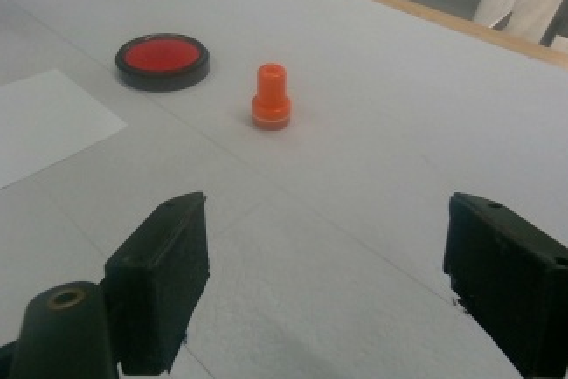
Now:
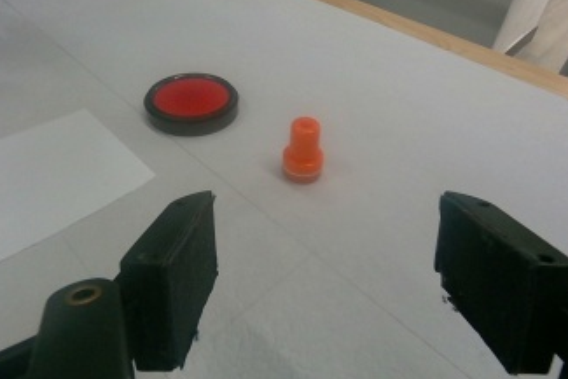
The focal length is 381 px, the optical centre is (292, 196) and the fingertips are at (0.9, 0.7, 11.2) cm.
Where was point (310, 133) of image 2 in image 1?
[275, 78]
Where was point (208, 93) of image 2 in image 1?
[179, 51]
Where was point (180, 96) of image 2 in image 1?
[151, 54]
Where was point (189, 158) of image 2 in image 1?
[160, 110]
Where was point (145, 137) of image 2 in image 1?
[117, 92]
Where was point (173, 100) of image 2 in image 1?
[144, 57]
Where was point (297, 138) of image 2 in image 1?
[264, 84]
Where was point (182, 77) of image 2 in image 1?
[153, 38]
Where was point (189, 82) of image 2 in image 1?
[160, 42]
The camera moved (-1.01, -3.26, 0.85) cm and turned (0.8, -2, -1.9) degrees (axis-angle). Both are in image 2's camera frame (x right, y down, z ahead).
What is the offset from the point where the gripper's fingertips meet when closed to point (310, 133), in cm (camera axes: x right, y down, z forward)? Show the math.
Match in image 1: (275, 78)
Lens distortion: small
Corrected for the turn = (275, 78) rotated by (-0.8, 2, 1.9) degrees = (292, 84)
Disparity in y = 84 − 133 = -49 px
Pixels from centre = 84 − 196 = -112 px
Depth = (focal length × move down − pixels from centre × move ahead) ÷ disparity = (381 × (-3.26) − (-112) × 0.85) ÷ (-49) = (-1242.06 − (-95.2)) ÷ (-49) = -1146.86 ÷ (-49) = 23.4 cm
Right of the camera = (x − centre x) × depth ÷ focal length = (310 − 292) × 23.4 ÷ 381 = 1.1 cm
Down from the camera = (y − centre y) × depth ÷ focal length = (133 − 196) × 23.4 ÷ 381 = -3.9 cm
Offset = (right, down, depth) − fingertips = (1.1, -3.9, 23.4) − (0.9, 0.7, 11.2) = (0.2, -4.6, 12.2) cm
Between the fingers? no
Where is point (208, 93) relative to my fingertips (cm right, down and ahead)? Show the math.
Match in image 1: (179, 51)
Lens distortion: small
Corrected for the turn = (179, 51) rotated by (-0.8, 2, 1.9) degrees = (199, 55)
Disparity in y = 55 − 93 = -38 px
Pixels from centre = 55 − 196 = -141 px
Depth = (focal length × move down − pixels from centre × move ahead) ÷ disparity = (381 × (-3.26) − (-141) × 0.85) ÷ (-38) = (-1242.06 − (-119.85)) ÷ (-38) = -1122.21 ÷ (-38) = 29.5 cm
Right of the camera = (x − centre x) × depth ÷ focal length = (208 − 292) × 29.5 ÷ 381 = -6.5 cm
Down from the camera = (y − centre y) × depth ÷ focal length = (93 − 196) × 29.5 ÷ 381 = -8.0 cm
Offset = (right, down, depth) − fingertips = (-6.5, -8.0, 29.5) − (0.9, 0.7, 11.2) = (-7.4, -8.7, 18.3) cm
Between the fingers? no
